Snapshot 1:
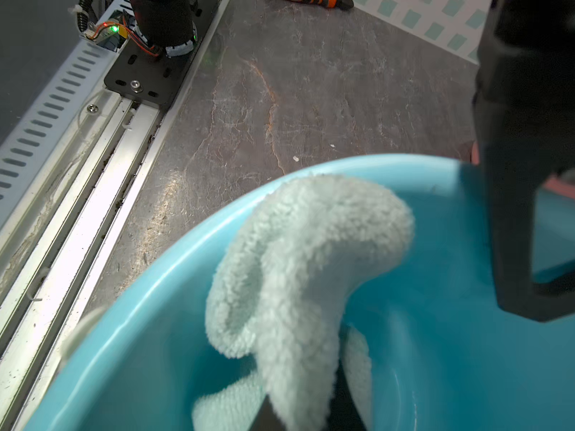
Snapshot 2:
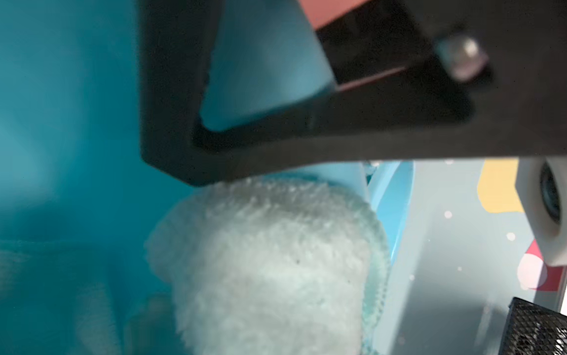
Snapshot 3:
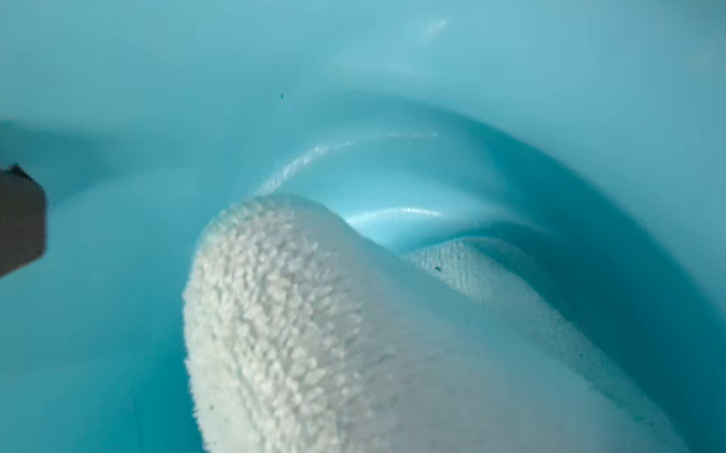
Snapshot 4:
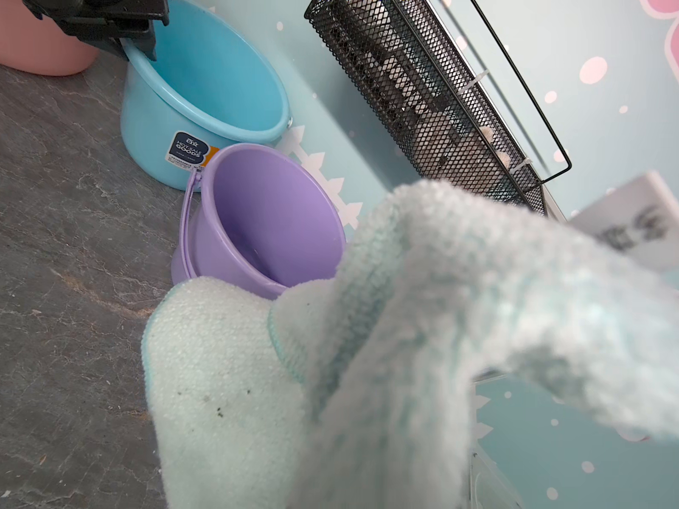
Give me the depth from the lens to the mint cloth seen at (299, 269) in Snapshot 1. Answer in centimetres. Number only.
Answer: 5.8
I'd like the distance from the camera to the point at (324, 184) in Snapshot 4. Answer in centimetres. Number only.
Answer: 63.5
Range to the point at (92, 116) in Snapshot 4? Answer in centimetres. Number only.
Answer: 44.7
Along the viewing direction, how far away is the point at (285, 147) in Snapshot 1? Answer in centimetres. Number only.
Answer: 32.4
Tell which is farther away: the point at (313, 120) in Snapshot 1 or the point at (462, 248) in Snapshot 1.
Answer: point at (313, 120) in Snapshot 1
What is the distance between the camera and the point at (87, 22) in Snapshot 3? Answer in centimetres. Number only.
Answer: 9.4
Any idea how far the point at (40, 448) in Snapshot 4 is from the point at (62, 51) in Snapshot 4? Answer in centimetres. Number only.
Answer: 45.9
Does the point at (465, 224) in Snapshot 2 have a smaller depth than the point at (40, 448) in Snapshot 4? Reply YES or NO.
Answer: NO
